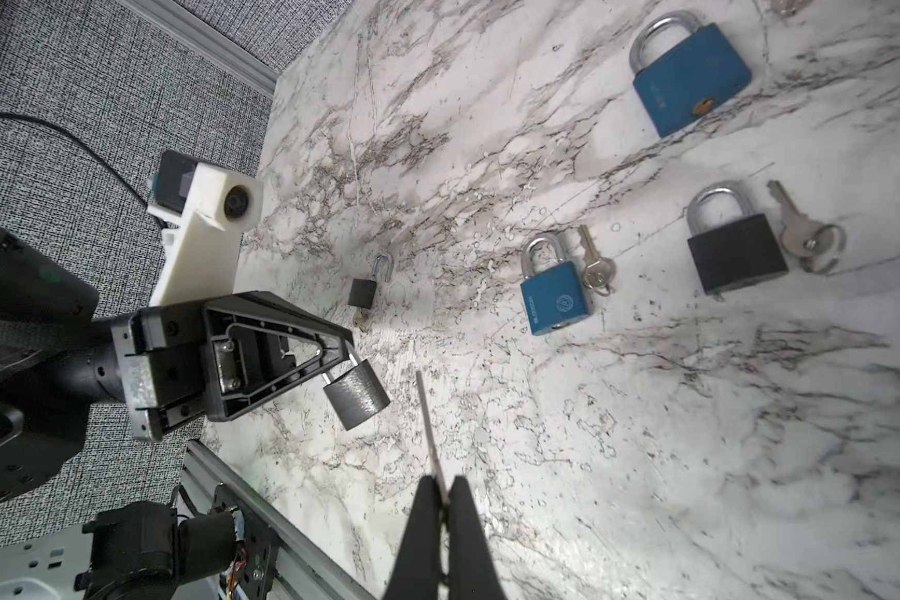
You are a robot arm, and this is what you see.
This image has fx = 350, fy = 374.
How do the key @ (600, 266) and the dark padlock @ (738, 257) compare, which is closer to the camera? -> The dark padlock is in front.
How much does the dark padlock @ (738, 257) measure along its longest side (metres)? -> My estimate is 0.053 metres.
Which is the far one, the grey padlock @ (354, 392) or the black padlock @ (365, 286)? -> The black padlock is farther.
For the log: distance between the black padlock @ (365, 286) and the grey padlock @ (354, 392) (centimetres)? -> It's about 17.9 centimetres.
